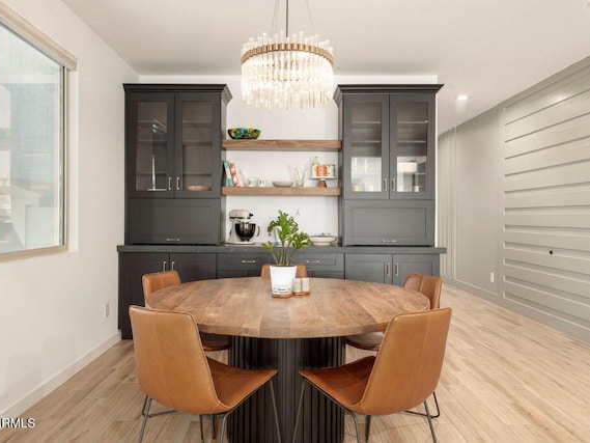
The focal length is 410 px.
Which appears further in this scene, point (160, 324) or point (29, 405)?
point (29, 405)

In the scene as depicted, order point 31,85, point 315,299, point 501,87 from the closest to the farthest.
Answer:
point 315,299, point 31,85, point 501,87

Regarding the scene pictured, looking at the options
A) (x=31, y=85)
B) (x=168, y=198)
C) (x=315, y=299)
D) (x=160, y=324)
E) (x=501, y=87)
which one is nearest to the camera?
(x=160, y=324)

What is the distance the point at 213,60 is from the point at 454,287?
16.7ft

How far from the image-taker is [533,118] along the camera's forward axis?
15.2 feet

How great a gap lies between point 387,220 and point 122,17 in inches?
111

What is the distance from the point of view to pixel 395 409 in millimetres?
1515

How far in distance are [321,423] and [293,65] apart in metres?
1.81

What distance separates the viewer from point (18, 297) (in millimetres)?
2366

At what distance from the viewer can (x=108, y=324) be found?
3.59 metres

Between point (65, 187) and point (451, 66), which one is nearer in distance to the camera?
point (65, 187)

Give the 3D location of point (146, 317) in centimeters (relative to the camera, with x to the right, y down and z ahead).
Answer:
(-53, 34, 145)

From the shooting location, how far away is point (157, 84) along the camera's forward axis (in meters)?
3.88

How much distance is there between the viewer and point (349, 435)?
2.19 meters

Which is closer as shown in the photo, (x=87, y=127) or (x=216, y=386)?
(x=216, y=386)

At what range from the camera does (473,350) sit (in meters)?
3.61

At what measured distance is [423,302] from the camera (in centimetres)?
205

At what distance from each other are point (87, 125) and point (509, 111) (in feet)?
15.6

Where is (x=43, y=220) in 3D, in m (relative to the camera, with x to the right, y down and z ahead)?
(-1.68, -0.01, 2.71)

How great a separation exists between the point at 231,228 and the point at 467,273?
13.0 ft

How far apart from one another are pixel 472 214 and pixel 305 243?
4.73 meters

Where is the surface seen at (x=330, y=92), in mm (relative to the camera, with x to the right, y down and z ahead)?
(206, -753, 2401)

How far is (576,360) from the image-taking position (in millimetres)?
3376
